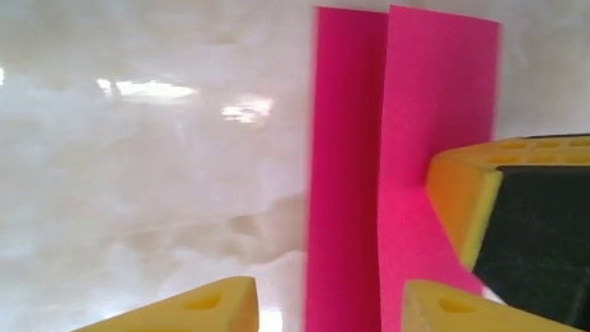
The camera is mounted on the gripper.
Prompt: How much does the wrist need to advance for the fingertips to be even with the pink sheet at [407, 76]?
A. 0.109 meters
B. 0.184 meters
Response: A

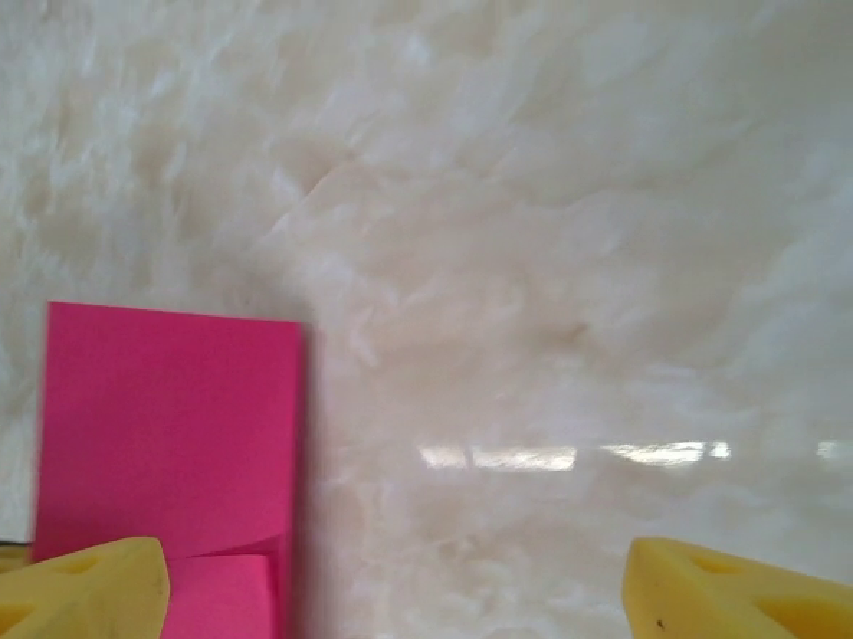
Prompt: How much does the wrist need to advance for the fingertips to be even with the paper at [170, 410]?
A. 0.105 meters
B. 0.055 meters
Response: A

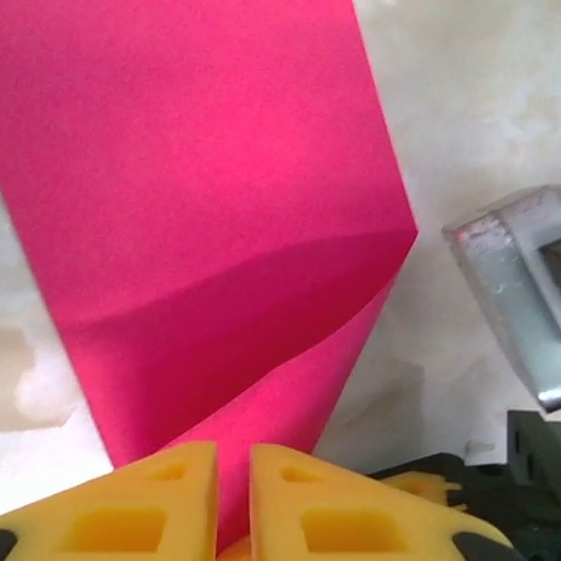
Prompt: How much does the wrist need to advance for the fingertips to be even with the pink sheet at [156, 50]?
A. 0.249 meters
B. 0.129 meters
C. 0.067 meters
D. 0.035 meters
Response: C

